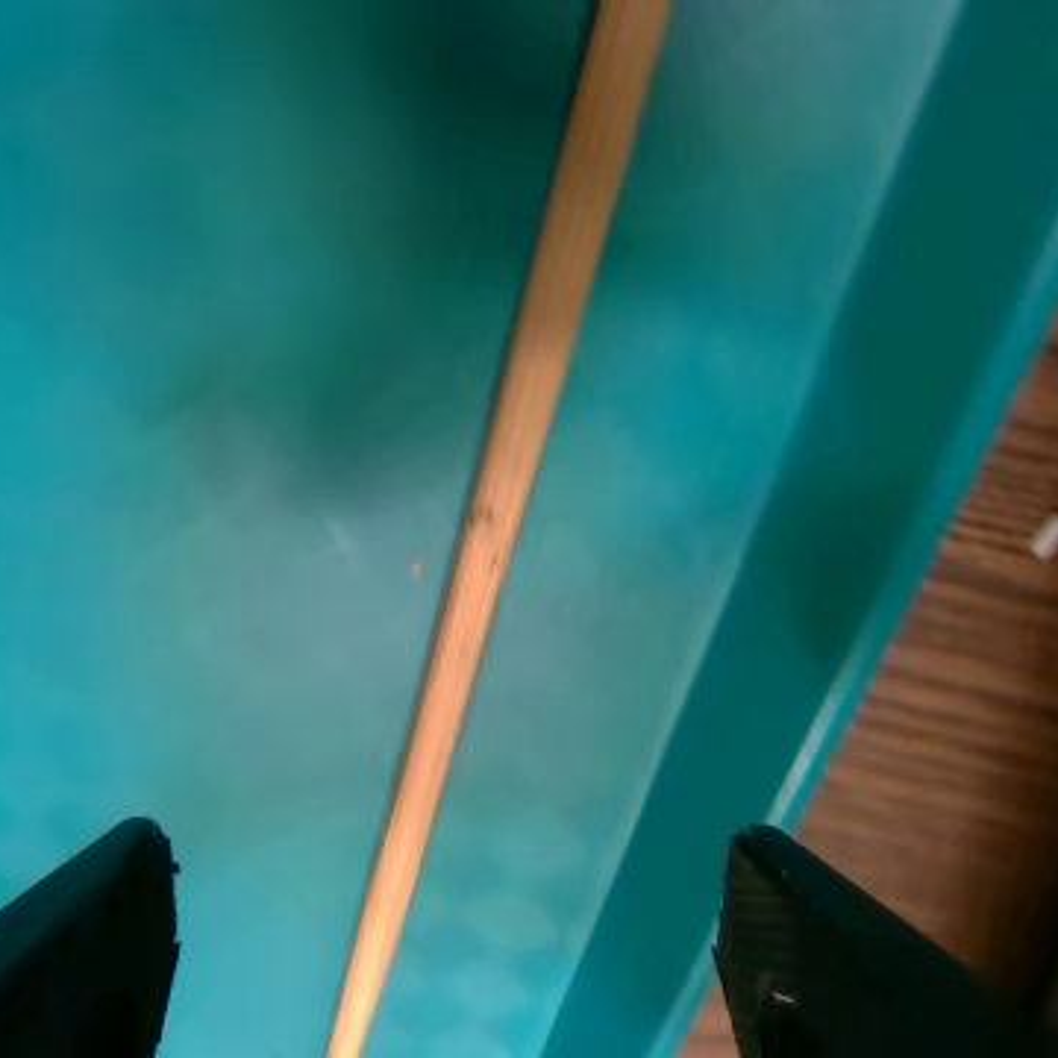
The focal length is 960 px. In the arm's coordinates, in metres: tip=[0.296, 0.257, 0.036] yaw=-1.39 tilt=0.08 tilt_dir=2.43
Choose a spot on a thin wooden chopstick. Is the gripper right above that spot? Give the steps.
Thin wooden chopstick: at (415, 797)
Spot straight below the gripper: (463, 646)
Offset right in the picture ≈ -0.007 m
Offset up in the picture ≈ -0.028 m
Picture right, in the arm's axes = (cos(yaw), sin(yaw)) = (cos(-1.39), sin(-1.39)) = (0.180, -0.984)
Picture up, in the arm's axes = (-sin(yaw), cos(yaw)) = (0.984, 0.180)
Move = offset right × picture right + offset up × picture up = -0.007 × (0.180, -0.984) + (-0.028) × (0.984, 0.180) = (-0.029, 0.002) m
Target = tip + move = (0.296, 0.257) + (-0.029, 0.002) = (0.267, 0.259) m
Length of the move = √((-0.029)² + 0.002²) = 0.029 m
Lined up (within 0.02 m)? 0.029 ≥ 0.02, so no
